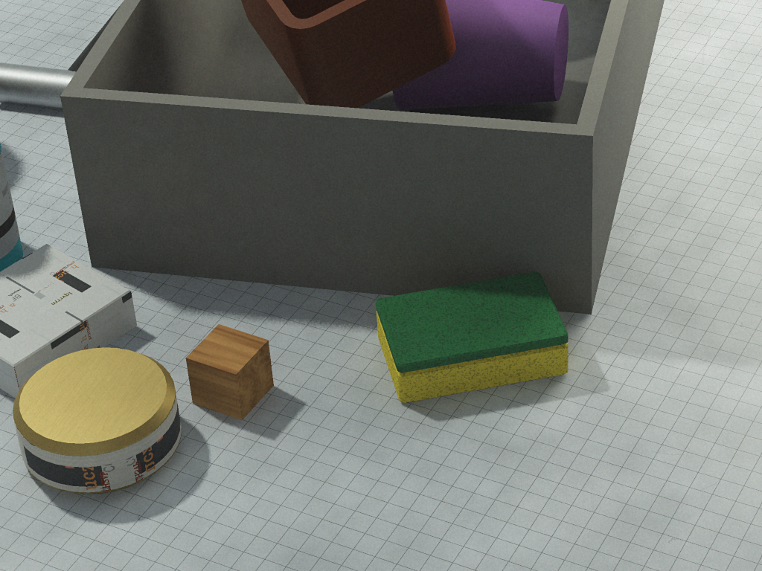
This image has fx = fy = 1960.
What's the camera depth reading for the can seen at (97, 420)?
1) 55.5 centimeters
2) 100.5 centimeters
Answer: 2)
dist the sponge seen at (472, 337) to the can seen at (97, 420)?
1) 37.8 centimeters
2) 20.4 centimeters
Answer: 2)
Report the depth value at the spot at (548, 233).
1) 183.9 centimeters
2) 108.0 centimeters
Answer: 2)
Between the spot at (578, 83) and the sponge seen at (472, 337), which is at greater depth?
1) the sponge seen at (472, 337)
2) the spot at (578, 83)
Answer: 2)
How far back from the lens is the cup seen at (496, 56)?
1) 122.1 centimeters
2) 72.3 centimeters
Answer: 1)
